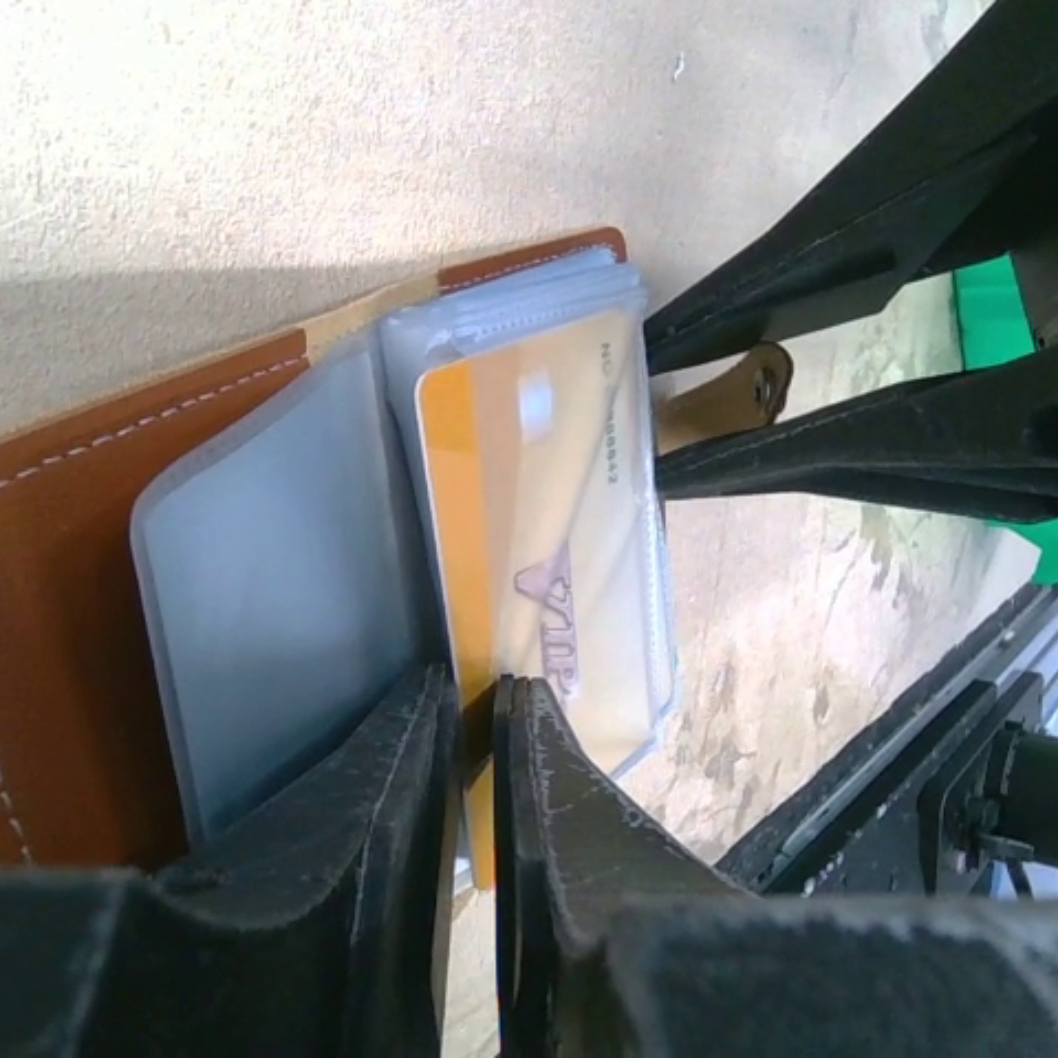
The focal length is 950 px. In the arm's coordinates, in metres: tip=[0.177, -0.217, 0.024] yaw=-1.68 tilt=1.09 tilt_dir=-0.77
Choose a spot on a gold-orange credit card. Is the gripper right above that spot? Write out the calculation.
Gold-orange credit card: at (549, 508)
Spot straight below the gripper: (478, 690)
Offset right in the picture ~ 0.012 m
Offset up in the picture ~ 0.028 m
Picture right, in the arm's axes = (cos(yaw), sin(yaw)) = (cos(-1.68), sin(-1.68)) = (-0.109, -0.994)
Picture up, in the arm's axes = (-sin(yaw), cos(yaw)) = (0.994, -0.109)
Move = offset right * picture right + offset up * picture up = 0.012 * (-0.109, -0.994) + 0.028 * (0.994, -0.109) = (0.027, -0.015) m
New position = tip + move = (0.177, -0.217) + (0.027, -0.015) = (0.204, -0.232) m
Length of the move = sqrt(0.027**2 + (-0.015)**2) = 0.031 m
Lined up (within 0.02 m)? 0.031 >= 0.02, so no
